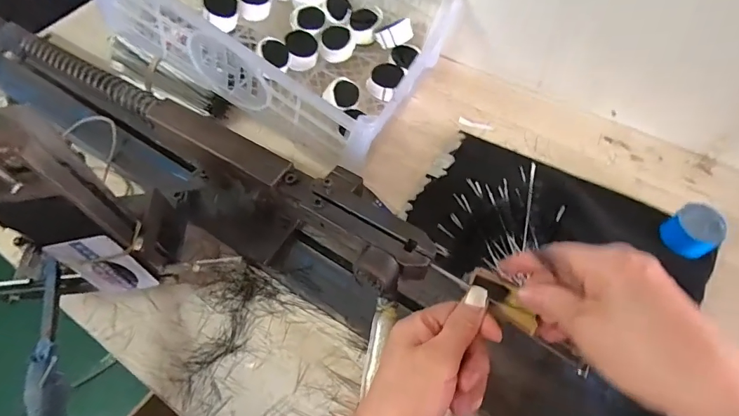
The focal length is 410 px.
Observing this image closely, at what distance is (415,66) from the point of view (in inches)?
19.12

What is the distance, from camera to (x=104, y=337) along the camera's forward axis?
44.6cm

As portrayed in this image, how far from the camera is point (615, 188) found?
51.2 cm

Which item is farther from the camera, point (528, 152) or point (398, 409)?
point (528, 152)

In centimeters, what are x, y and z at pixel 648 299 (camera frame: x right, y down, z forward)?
(14.5, 4.8, 21.4)

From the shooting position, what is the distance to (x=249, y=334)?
0.442 meters

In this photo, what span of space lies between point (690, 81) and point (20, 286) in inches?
30.28

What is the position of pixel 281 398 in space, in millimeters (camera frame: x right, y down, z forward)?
(-89, 190, 409)

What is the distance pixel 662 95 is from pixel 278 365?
0.565m

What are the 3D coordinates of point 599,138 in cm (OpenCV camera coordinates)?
(31.4, -9.4, 56.4)

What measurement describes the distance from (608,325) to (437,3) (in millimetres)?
478

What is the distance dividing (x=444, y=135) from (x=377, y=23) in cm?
19.8

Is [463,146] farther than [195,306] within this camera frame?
Yes

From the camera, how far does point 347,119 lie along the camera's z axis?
452 mm

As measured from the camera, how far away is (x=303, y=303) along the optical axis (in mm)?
462

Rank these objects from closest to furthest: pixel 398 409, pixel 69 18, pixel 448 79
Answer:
pixel 398 409, pixel 448 79, pixel 69 18

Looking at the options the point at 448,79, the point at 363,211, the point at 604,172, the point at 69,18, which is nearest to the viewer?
the point at 363,211

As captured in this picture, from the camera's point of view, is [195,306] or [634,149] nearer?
[195,306]

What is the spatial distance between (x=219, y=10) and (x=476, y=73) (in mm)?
378

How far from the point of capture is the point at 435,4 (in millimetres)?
559

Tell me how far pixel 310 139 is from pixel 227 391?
30.2 cm

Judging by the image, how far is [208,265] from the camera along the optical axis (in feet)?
1.327

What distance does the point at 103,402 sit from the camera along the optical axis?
111.7 centimetres
